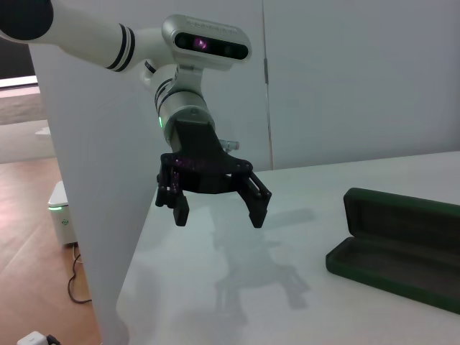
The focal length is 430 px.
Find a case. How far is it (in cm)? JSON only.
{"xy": [401, 251], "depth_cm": 51.2}
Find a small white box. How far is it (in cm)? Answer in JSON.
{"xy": [58, 205], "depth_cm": 212.9}
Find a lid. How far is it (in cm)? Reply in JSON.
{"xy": [379, 215], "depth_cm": 52.1}
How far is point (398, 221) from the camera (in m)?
0.510
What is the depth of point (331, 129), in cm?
85.6
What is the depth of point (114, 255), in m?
0.918
